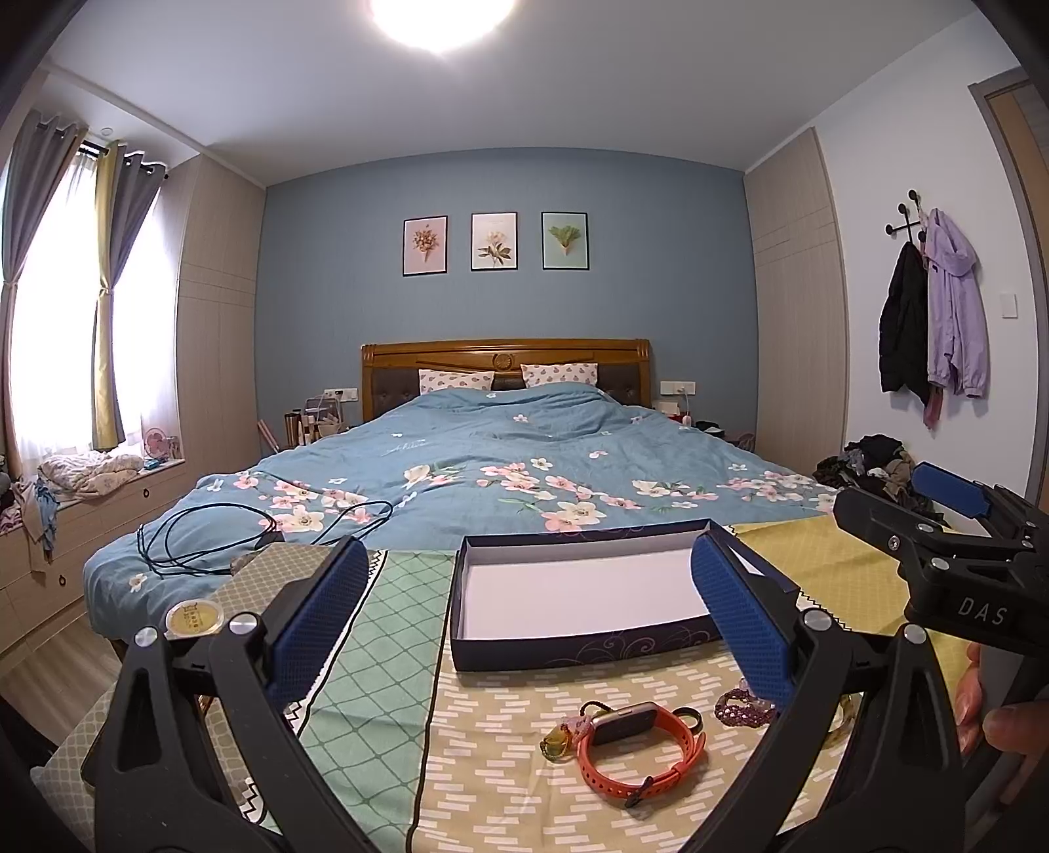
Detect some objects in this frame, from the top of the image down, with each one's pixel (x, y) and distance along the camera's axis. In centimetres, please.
framed flower picture: [565, 235], 240.9 cm
framed flower picture: [425, 243], 239.5 cm
framed flower picture: [494, 244], 240.7 cm
white patterned pillow: [533, 375], 231.5 cm
white patterned pillow: [430, 380], 230.5 cm
blue floral duvet: [452, 464], 101.5 cm
open dark box: [538, 600], 35.6 cm
orange fitness tracker: [685, 724], 18.0 cm

